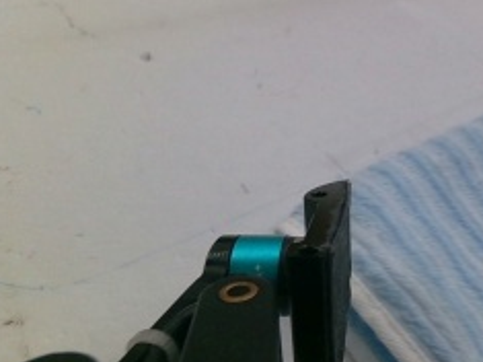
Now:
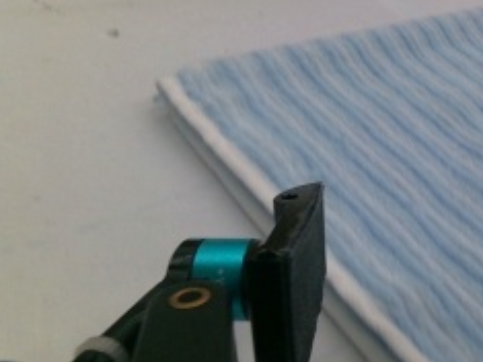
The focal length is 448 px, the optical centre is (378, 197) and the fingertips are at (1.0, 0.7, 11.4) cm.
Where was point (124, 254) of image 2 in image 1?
[164, 291]
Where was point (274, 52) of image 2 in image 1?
[304, 73]
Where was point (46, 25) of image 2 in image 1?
[82, 51]
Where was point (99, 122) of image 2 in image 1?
[136, 154]
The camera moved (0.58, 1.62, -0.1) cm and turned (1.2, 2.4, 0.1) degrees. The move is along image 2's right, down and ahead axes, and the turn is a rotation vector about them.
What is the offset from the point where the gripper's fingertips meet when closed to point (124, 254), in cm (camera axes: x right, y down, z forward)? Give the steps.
Match in image 1: (164, 291)
Lens distortion: small
Corrected for the turn = (164, 291) rotated by (-1.2, -2.4, -0.1) degrees = (140, 303)
Shift in y = 303 − 254 = 49 px
Pixels from centre = 303 − 197 = 106 px
Depth = (focal length × move down − pixels from centre × move ahead) / shift = (448 × 1.62 − 106 × (-0.1)) / 49 = (725.76 − (-10.6)) / 49 = 736.36 / 49 = 15.0 cm
Right of the camera = (x − centre x) × depth / focal length = (124 − 378) × 15.0 / 448 = -8.5 cm
Down from the camera = (y − centre y) × depth / focal length = (254 − 197) × 15.0 / 448 = 1.9 cm
Offset = (right, down, depth) − fingertips = (-8.5, 1.9, 15.0) − (1.0, 0.7, 11.4) = (-9.5, 1.2, 3.6) cm
Would the fingertips close on that exact spot? no
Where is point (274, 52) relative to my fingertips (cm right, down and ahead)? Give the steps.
Match in image 1: (304, 73)
Lens distortion: small
Corrected for the turn = (304, 73) rotated by (-1.2, -2.4, -0.1) degrees = (285, 82)
Shift in y = 82 − 52 = 30 px
Pixels from centre = 82 − 197 = -115 px
Depth = (focal length × move down − pixels from centre × move ahead) / shift = (448 × 1.62 − (-115) × (-0.1)) / 30 = (725.76 − 11.5) / 30 = 714.26 / 30 = 23.8 cm
Right of the camera = (x − centre x) × depth / focal length = (274 − 378) × 23.8 / 448 = -5.5 cm
Down from the camera = (y − centre y) × depth / focal length = (52 − 197) × 23.8 / 448 = -7.7 cm
Offset = (right, down, depth) − fingertips = (-5.5, -7.7, 23.8) − (1.0, 0.7, 11.4) = (-6.5, -8.4, 12.4) cm
Would the fingertips close on that exact spot? no
